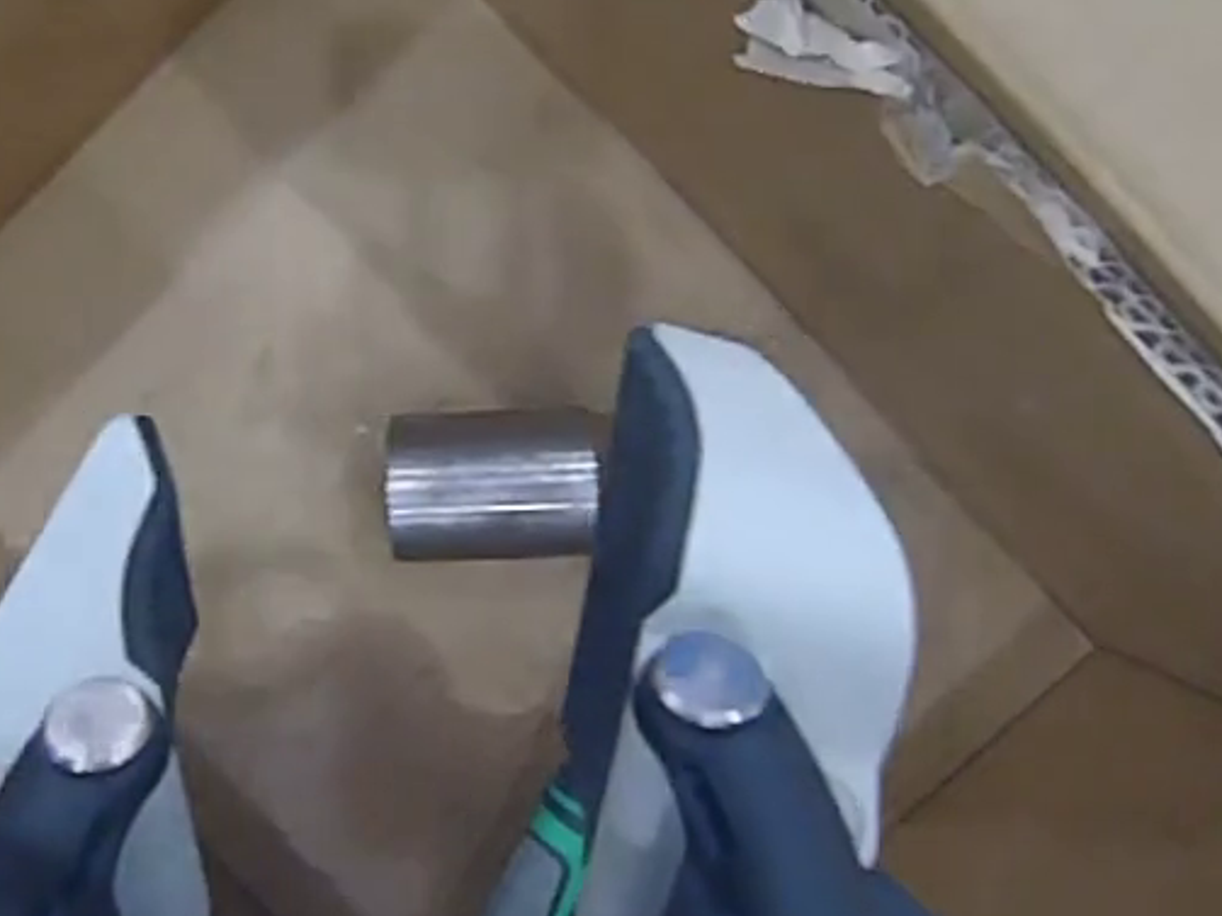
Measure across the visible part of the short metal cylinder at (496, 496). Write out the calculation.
Actual size ≈ 3.7 cm
Endpoints: (494, 411), (498, 559)
Size in the image = √((498 − 494)² + (559 − 411)²) = 148 px
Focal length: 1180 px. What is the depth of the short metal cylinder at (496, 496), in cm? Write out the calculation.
Distance from the camera = focal length × actual size / size in the image = 1180 × 3.7 / 148 = 29.5 cm
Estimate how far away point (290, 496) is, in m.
0.321
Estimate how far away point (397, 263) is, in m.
0.317
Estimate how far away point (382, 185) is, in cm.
31.6
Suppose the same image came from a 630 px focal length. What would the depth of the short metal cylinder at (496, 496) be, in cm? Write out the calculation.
Distance from the camera = focal length × actual size / size in the image = 630 × 3.7 / 148 = 15.8 cm
